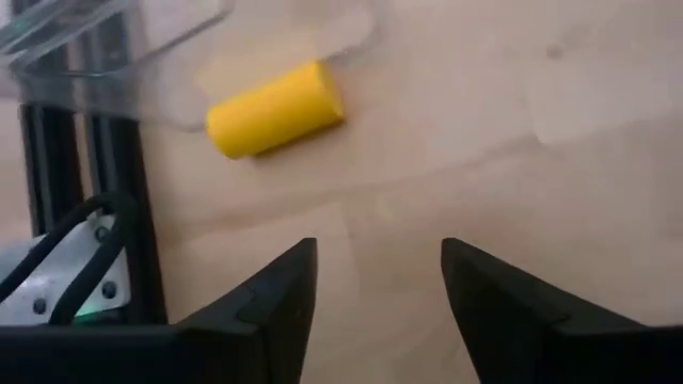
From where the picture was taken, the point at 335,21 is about 173 mm away.
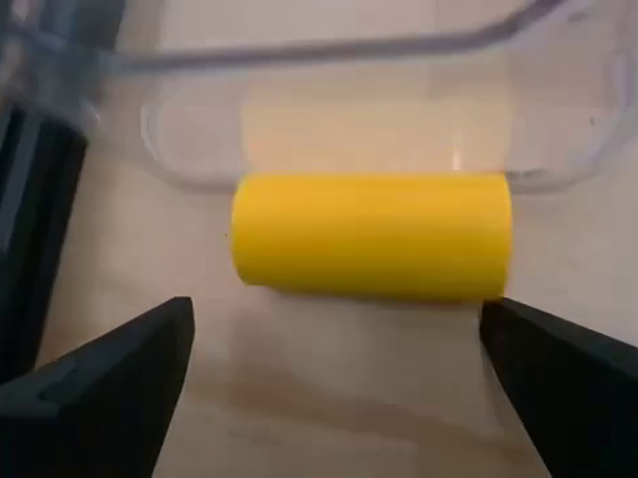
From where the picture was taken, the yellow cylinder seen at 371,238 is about 93 mm away.
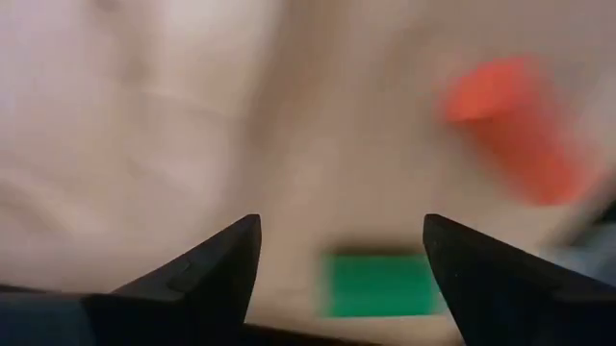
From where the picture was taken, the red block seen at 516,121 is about 126 mm away.
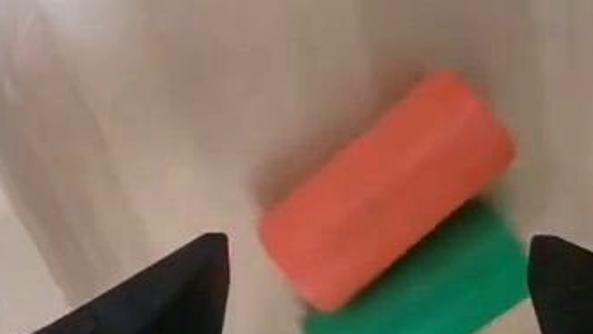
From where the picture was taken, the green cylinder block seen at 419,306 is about 141 mm away.
